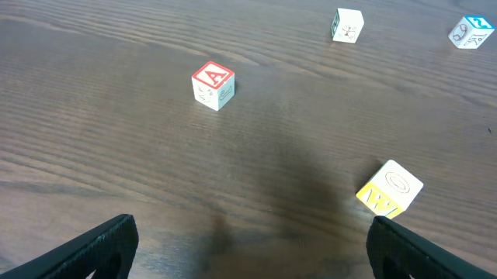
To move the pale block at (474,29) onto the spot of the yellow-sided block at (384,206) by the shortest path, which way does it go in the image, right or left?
left
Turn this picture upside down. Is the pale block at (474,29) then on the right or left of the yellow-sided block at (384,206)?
left
